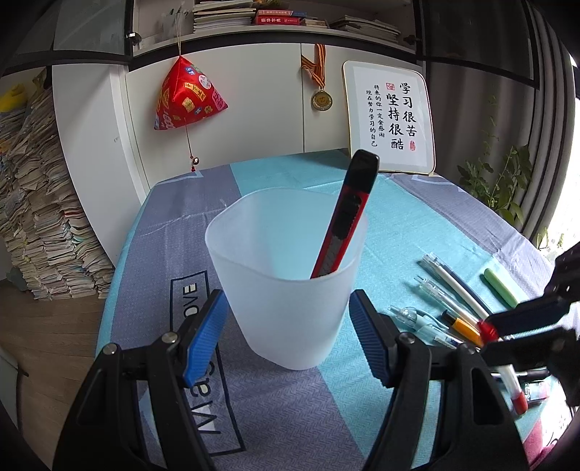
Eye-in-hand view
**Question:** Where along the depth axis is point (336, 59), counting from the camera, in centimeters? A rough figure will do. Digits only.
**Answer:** 52

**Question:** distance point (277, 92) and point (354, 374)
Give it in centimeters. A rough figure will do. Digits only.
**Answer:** 67

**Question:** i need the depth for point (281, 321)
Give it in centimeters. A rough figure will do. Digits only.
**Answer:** 9

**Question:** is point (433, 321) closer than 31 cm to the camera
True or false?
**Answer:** True.

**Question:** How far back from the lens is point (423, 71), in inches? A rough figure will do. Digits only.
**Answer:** 23

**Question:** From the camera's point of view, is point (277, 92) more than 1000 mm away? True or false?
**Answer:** False.

